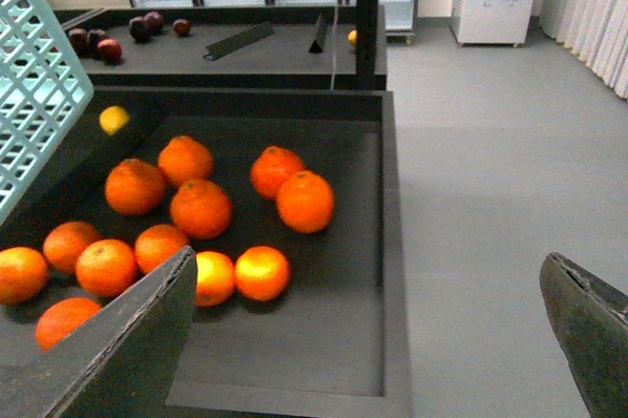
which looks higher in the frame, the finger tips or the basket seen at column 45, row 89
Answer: The basket seen at column 45, row 89.
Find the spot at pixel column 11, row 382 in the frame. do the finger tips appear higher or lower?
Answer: Higher.
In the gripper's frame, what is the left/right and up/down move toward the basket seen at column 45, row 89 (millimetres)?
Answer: 294 millimetres to the left; 66 millimetres down.
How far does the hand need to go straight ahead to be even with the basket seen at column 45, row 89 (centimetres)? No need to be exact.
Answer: 32 centimetres.
